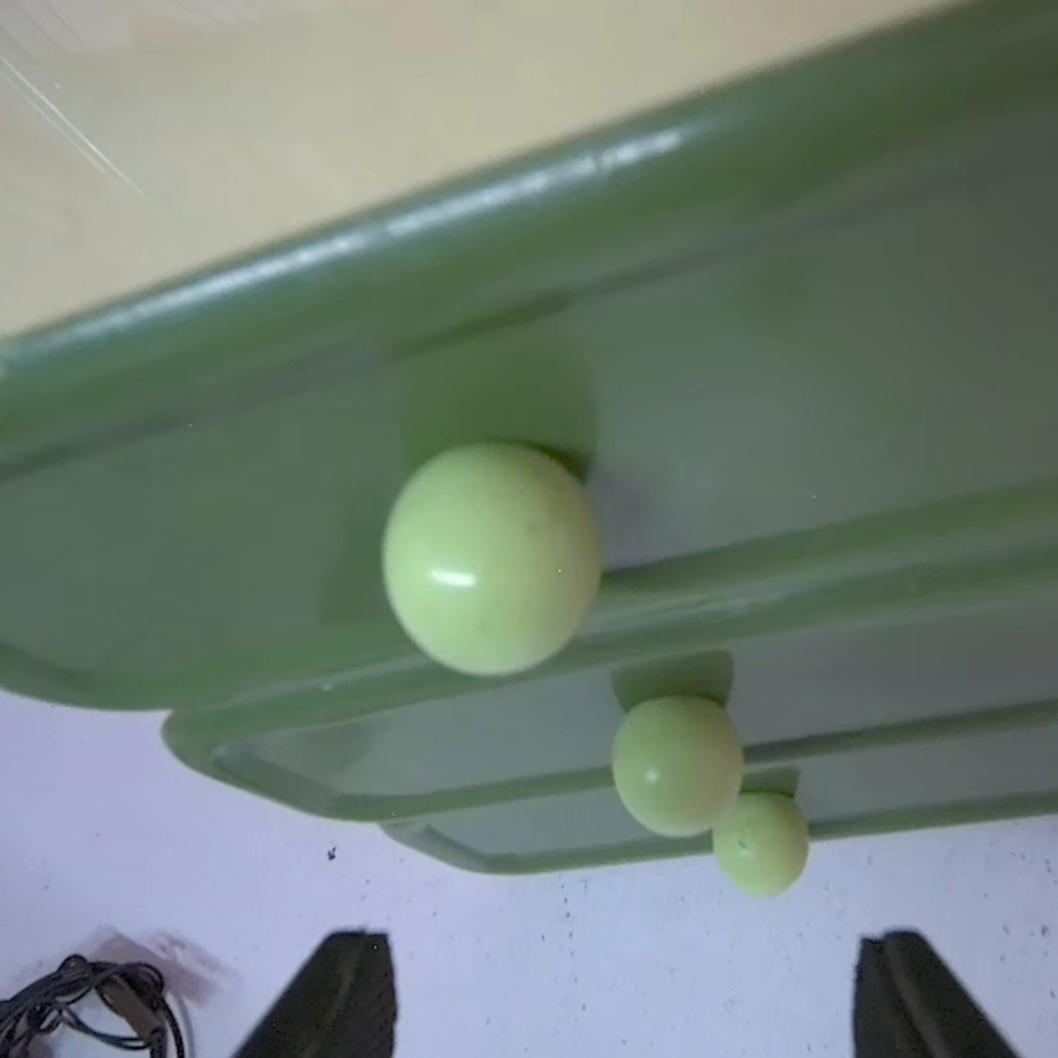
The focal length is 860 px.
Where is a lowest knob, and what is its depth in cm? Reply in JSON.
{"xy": [760, 843], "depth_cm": 20.7}
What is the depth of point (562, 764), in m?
0.186
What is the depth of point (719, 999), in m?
0.241
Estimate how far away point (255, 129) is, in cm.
8.7
